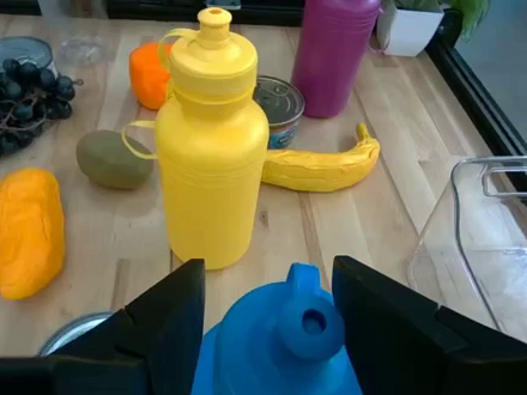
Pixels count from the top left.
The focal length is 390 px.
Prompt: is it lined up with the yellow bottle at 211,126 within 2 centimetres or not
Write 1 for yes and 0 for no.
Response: 0

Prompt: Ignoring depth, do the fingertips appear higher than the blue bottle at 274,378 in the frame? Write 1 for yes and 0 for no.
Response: 1.

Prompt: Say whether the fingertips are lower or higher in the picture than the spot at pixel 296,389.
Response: In the picture, the fingertips appear higher than the spot at pixel 296,389.

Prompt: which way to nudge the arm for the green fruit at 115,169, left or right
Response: Left, no doubt.

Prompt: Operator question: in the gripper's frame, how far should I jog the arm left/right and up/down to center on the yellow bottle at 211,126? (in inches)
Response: Shift 1.1 inches left and 0.9 inches up.

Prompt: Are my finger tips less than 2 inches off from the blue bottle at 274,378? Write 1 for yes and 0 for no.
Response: 1

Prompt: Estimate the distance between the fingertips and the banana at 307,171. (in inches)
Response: The banana at 307,171 is 10.6 inches away.

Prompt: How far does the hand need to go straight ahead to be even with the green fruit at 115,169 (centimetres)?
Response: 23.9 centimetres forward.

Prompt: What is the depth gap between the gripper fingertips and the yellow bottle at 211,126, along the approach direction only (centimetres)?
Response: 13.0 centimetres in the pointing direction.

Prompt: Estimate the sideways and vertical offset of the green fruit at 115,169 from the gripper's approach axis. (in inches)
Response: It's 4.8 inches left and 1.2 inches down in the gripper's frame.

